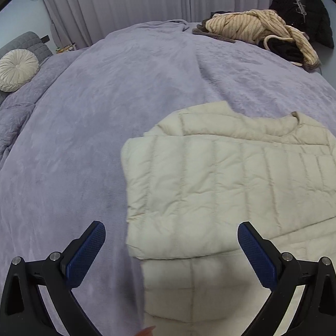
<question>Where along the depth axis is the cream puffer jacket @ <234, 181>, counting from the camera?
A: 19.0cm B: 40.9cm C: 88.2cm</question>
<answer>A: 19.0cm</answer>
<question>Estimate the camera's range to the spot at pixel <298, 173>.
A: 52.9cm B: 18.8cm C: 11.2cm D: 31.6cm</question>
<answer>B: 18.8cm</answer>
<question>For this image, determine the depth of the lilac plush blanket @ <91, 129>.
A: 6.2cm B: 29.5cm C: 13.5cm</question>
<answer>B: 29.5cm</answer>
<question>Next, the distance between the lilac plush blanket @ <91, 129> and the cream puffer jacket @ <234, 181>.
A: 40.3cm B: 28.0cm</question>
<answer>B: 28.0cm</answer>
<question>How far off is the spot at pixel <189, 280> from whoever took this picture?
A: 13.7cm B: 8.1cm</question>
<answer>A: 13.7cm</answer>
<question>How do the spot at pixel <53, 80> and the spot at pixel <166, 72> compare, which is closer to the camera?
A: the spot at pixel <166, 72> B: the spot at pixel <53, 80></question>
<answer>A: the spot at pixel <166, 72></answer>
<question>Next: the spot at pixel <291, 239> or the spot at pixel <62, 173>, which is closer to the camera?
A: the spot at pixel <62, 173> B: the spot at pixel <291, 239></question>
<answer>B: the spot at pixel <291, 239></answer>
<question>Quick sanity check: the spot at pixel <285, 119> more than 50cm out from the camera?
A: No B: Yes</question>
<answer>A: No</answer>
